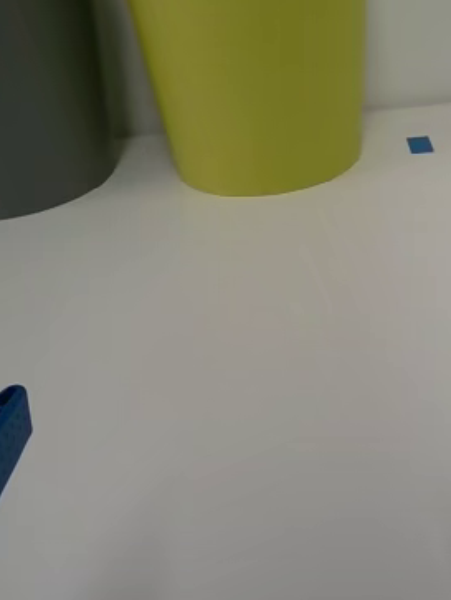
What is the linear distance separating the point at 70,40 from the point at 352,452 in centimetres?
37.1

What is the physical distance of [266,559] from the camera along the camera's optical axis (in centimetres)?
23.6

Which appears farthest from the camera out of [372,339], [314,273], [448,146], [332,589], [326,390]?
[448,146]

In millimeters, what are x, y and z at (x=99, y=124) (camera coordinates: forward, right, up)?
(537, -105, 147)

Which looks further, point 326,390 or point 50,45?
point 50,45

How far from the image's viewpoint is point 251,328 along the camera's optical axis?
34.9 centimetres

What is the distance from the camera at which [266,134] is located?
0.454 m

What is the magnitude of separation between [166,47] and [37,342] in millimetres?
219

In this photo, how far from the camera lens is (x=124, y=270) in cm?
42.1

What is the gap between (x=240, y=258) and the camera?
41.1cm

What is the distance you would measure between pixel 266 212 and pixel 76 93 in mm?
180

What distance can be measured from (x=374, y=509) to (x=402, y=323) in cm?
11.4

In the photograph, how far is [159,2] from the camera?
1.366 ft

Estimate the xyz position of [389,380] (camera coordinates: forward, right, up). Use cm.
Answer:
(29.9, 7.5, -3.6)

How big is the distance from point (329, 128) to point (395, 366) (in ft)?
0.735

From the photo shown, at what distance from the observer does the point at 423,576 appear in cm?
22.1

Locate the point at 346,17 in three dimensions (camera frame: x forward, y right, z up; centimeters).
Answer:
(42.5, 8.3, 19.6)

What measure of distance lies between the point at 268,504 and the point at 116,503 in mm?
60

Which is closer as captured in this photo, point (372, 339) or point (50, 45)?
point (372, 339)

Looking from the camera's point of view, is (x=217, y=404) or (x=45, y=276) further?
(x=45, y=276)

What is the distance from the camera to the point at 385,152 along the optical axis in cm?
52.1

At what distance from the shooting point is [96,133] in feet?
1.758

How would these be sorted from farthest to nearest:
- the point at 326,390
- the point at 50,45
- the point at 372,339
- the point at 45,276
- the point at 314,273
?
the point at 50,45
the point at 45,276
the point at 314,273
the point at 372,339
the point at 326,390
